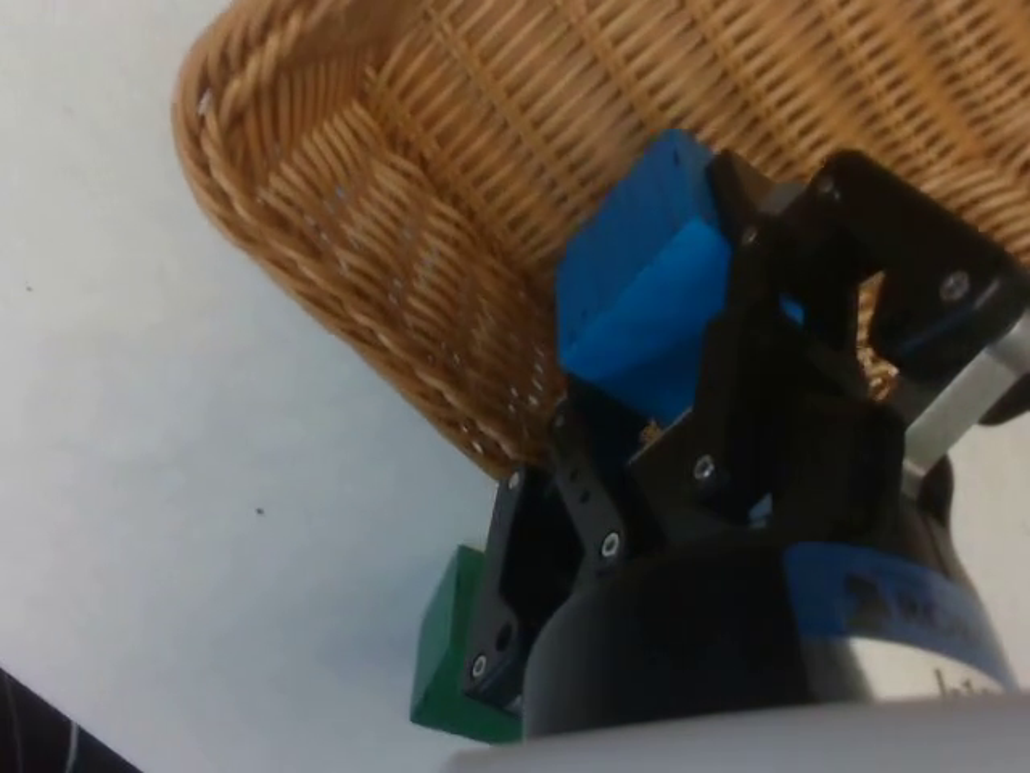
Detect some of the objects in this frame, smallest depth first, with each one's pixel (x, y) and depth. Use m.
1. wicker basket: [417, 174]; 0.279 m
2. green block: [438, 701]; 0.366 m

